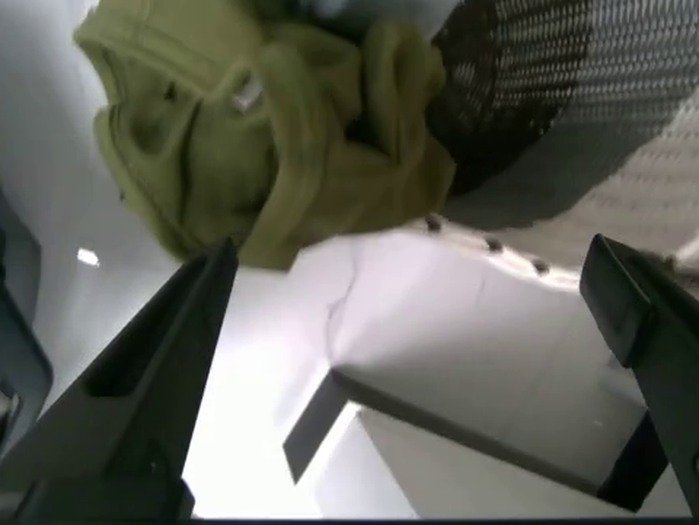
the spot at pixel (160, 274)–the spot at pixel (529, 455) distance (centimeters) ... 79.3
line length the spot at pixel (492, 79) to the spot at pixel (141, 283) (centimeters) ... 55.8
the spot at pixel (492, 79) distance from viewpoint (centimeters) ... 66.5
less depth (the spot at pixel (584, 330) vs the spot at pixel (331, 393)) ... spot at pixel (331, 393)
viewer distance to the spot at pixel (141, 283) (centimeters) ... 62.1
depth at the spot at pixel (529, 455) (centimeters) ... 94.5
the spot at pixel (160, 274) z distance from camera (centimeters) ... 62.5
